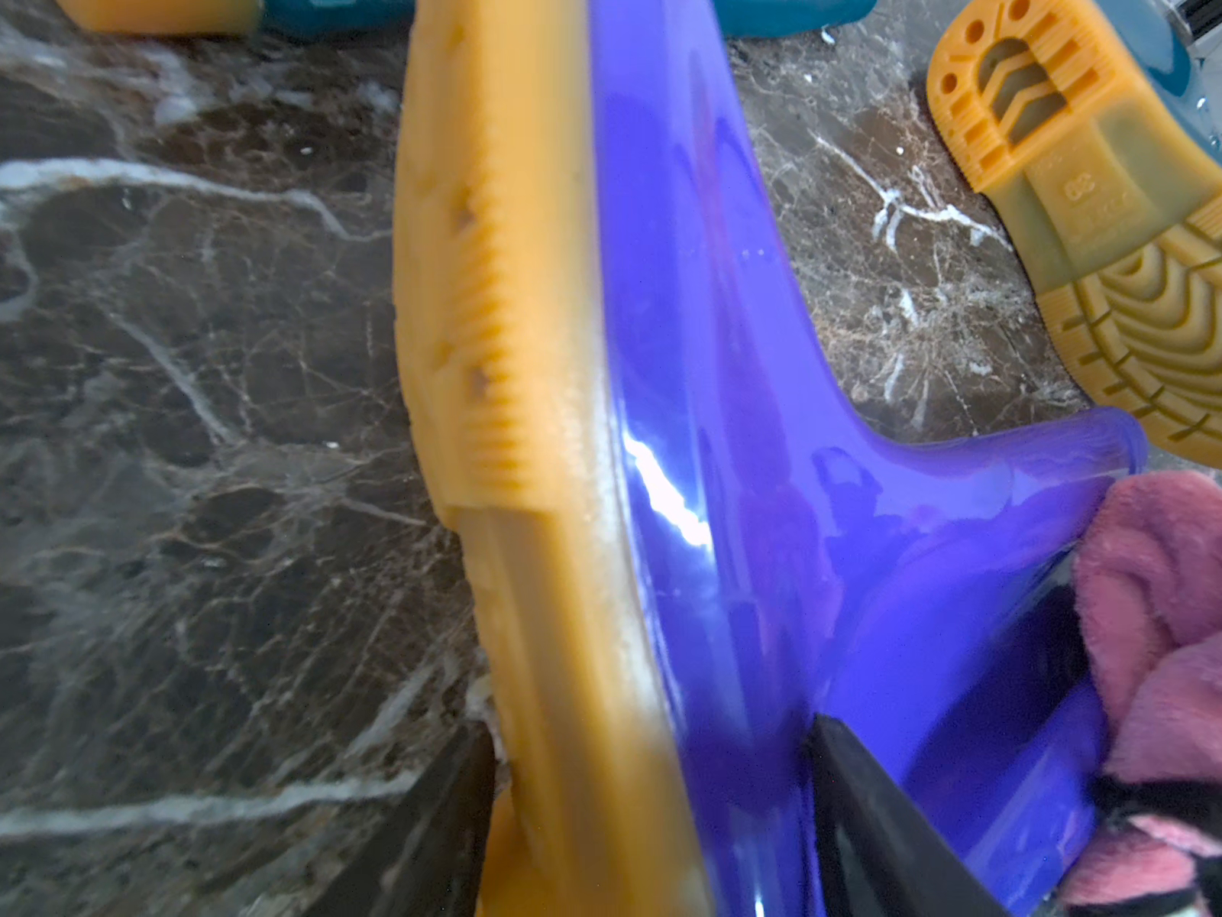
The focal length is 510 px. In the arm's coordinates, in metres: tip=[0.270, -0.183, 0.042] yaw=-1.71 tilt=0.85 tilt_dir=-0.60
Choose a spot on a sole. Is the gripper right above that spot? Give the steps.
Sole: at (1216, 322)
Spot straight below the gripper: (647, 748)
Error right in the image ≈ 0.249 m
Error up in the image ≈ 0.131 m
Image right, in the arm's axes = (cos(yaw), sin(yaw)) = (cos(-1.71), sin(-1.71)) = (-0.139, -0.990)
Image up, in the arm's axes = (-sin(yaw), cos(yaw)) = (0.990, -0.139)
Move = error right * image right + error up * image up = 0.249 * (-0.139, -0.990) + 0.131 * (0.990, -0.139) = (0.095, -0.265) m
Goal = tip + move = (0.270, -0.183) + (0.095, -0.265) = (0.365, -0.448) m
Length of the move = sqrt(0.095^2 + (-0.265)^2) = 0.282 m
Lined up (within 0.02 m)? 0.282 >= 0.02, so no
